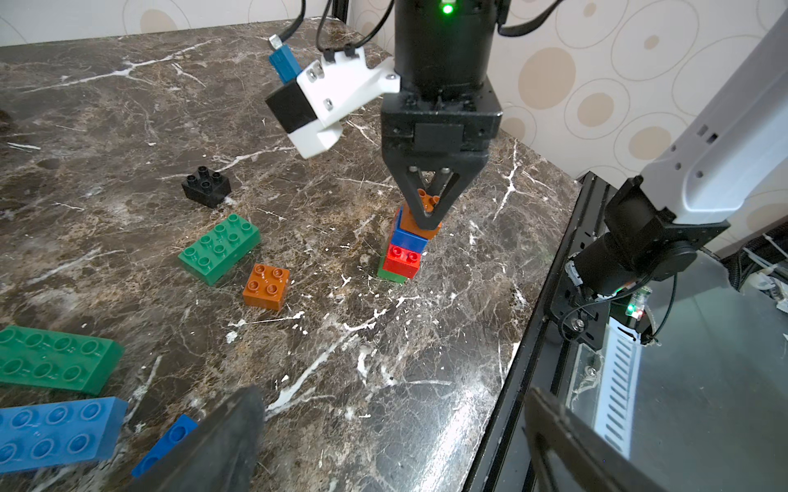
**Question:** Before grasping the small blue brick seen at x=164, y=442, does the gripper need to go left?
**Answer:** yes

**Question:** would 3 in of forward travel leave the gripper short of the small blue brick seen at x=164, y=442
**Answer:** no

